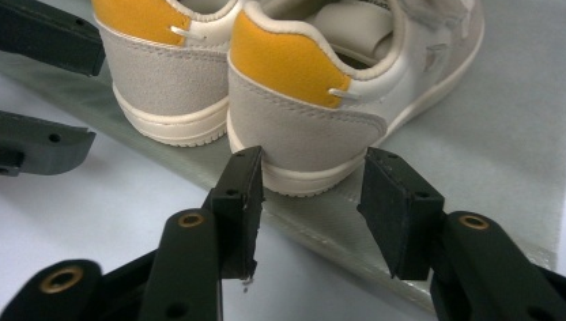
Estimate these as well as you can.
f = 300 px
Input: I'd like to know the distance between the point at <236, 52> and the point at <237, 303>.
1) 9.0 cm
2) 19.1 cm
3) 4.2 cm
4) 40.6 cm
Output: 1)
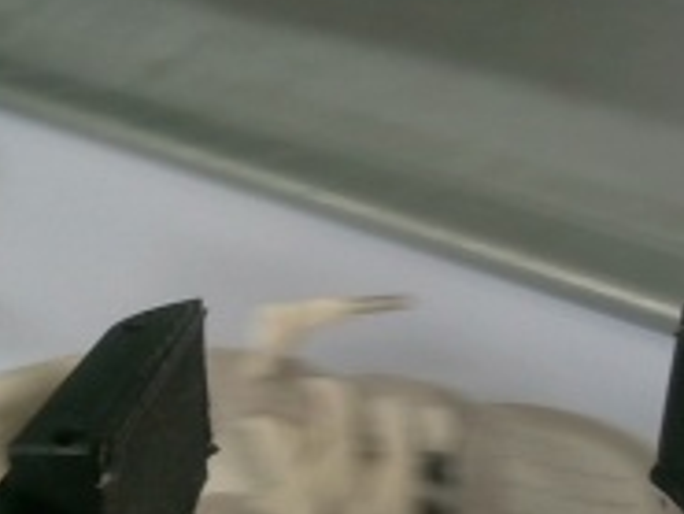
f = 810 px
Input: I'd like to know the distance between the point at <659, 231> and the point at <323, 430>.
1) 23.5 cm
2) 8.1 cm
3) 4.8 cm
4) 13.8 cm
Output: 4)
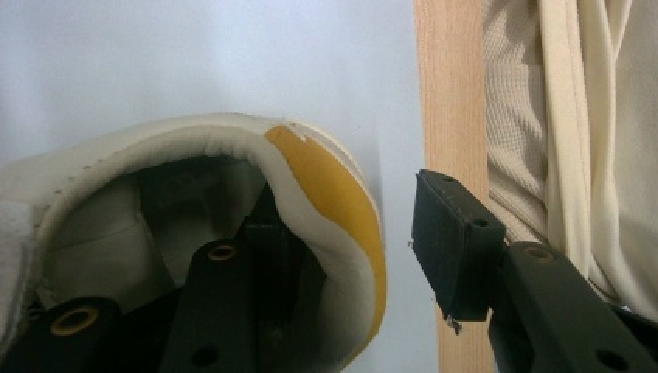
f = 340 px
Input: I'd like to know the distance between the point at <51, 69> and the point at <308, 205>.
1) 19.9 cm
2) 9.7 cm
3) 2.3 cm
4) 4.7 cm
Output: 2)
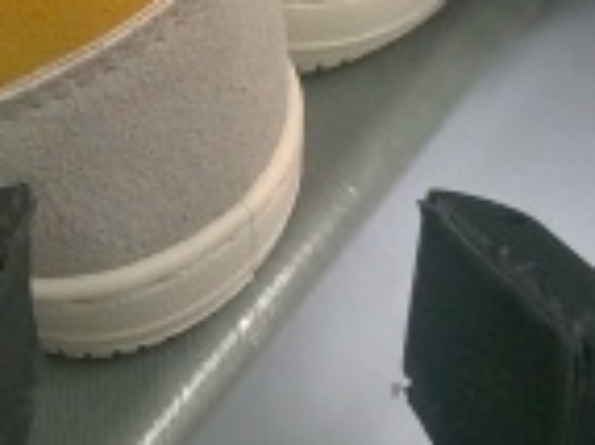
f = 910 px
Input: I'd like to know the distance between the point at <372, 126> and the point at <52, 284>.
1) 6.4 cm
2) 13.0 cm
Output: 1)
